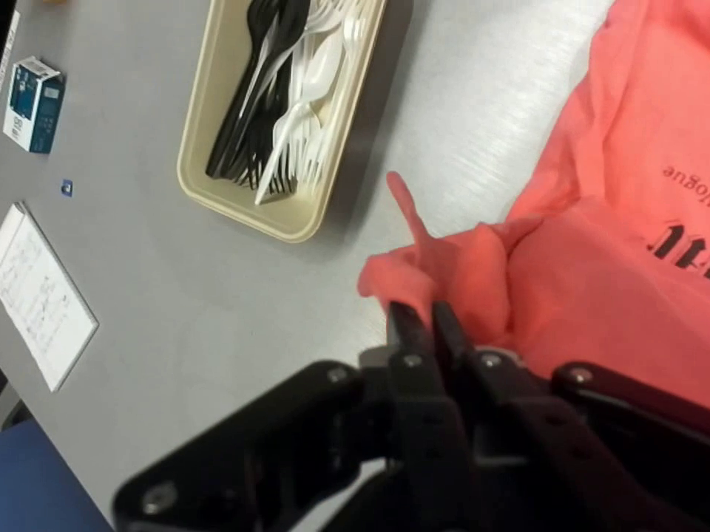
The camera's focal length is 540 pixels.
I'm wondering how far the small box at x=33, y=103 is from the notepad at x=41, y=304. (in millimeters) around 243 millimeters
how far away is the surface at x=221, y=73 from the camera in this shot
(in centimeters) around 44 centimeters
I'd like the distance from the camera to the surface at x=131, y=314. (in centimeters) around 58 centimeters
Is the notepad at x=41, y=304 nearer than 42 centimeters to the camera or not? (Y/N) N
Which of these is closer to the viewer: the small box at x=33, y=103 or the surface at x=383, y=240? the surface at x=383, y=240
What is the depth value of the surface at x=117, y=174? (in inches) around 22 inches
